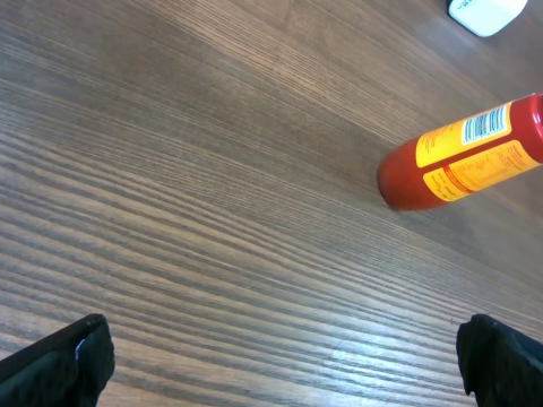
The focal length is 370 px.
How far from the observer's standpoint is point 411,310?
306 millimetres

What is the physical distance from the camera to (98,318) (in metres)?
0.093

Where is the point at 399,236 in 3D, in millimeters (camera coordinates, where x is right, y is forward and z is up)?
(115, 321, -30)

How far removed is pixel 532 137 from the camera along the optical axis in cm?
22.7

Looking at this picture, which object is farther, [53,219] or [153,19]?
[153,19]

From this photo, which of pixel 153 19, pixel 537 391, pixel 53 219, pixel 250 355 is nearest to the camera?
pixel 537 391

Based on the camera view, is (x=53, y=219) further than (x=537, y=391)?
Yes

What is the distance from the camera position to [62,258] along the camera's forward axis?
203mm

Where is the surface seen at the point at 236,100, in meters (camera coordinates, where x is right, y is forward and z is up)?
(-0.026, 0.279, 0.078)

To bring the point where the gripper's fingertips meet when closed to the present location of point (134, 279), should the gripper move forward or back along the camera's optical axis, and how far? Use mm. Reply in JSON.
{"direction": "forward", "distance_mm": 121}

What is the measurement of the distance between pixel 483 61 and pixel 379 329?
39.5 cm

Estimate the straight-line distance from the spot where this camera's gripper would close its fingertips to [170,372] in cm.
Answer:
14.7

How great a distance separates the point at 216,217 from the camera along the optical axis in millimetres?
248

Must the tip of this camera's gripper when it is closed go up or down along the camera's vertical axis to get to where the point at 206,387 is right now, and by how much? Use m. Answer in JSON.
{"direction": "down", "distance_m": 0.075}

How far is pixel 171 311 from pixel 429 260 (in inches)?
9.18

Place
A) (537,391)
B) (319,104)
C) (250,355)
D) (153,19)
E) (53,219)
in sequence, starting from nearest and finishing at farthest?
(537,391)
(53,219)
(250,355)
(153,19)
(319,104)

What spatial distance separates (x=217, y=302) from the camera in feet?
0.770

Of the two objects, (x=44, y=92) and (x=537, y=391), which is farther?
(x=44, y=92)

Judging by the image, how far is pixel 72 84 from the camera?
228mm

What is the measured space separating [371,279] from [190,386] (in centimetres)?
15.7

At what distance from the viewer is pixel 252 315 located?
24.3cm

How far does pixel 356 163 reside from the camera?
31.9 cm

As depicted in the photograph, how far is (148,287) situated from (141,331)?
2.5 cm

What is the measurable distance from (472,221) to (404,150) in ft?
0.441

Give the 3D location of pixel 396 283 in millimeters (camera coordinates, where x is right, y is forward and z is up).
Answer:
(106, 307, -68)

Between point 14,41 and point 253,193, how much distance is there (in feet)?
0.553

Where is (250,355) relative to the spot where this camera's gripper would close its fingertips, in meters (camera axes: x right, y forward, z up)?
(-0.017, 0.141, -0.064)
